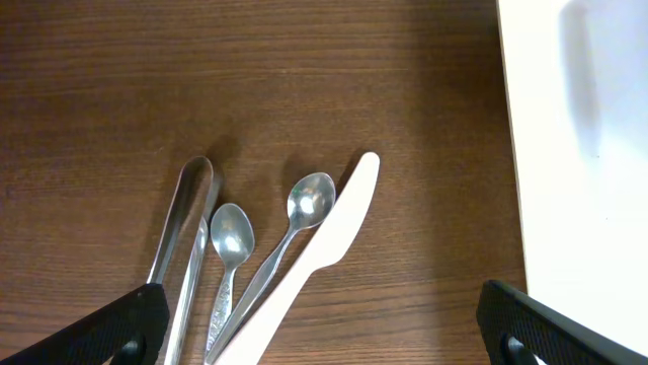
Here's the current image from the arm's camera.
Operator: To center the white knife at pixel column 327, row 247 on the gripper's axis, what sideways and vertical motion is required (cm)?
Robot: right 0.3 cm, then down 5.6 cm
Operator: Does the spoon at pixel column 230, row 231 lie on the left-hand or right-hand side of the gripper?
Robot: left
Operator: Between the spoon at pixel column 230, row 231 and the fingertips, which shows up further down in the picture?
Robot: the fingertips
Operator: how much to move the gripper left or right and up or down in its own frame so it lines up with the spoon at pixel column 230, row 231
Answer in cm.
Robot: left 5.5 cm, then down 3.9 cm
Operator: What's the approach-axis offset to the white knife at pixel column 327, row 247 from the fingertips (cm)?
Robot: ~9.8 cm
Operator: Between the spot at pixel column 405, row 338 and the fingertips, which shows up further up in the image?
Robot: the fingertips
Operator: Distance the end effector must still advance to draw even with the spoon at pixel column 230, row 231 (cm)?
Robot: ~9.2 cm
